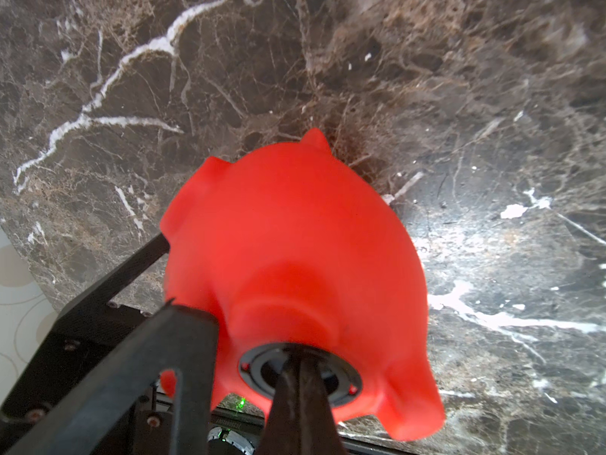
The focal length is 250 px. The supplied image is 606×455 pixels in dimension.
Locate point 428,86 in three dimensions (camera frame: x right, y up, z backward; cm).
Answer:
(6.1, 6.4, -12.4)

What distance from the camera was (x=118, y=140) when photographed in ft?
0.637

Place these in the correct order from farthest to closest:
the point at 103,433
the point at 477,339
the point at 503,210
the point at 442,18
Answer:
1. the point at 477,339
2. the point at 503,210
3. the point at 442,18
4. the point at 103,433

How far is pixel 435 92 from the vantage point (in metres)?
0.124

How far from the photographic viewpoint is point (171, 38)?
151mm

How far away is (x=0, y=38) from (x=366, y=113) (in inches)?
11.04

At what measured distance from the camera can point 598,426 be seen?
16.8 cm

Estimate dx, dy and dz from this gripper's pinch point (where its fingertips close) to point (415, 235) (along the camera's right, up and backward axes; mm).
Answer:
(68, 46, -59)

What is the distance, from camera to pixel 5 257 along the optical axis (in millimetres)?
351

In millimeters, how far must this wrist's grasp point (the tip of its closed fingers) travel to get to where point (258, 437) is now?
262

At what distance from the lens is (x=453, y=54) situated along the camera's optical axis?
11.6 cm

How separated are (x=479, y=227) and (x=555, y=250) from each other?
3.8cm

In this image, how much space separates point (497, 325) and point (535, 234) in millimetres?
60

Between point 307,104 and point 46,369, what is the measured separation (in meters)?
0.175

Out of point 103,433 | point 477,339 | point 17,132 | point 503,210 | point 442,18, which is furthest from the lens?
point 17,132

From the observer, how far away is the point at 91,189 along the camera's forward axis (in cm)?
22.5

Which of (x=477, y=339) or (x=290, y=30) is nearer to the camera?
(x=290, y=30)

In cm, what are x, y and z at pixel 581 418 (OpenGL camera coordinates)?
(18.2, -11.7, -16.9)

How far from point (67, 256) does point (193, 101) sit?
248 millimetres

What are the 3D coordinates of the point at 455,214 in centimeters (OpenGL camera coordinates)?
(8.5, 0.7, -14.3)

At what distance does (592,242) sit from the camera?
129mm

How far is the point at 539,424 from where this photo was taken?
7.12 inches

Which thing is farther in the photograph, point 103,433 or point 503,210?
point 503,210

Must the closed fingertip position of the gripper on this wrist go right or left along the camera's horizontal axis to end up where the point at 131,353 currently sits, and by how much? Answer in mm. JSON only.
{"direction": "left", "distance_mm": 44}

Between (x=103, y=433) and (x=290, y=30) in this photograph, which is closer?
(x=103, y=433)

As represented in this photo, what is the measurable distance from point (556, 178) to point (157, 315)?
17.6 cm

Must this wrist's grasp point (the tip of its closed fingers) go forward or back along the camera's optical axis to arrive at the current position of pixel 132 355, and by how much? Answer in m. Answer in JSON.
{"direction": "back", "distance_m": 0.030}
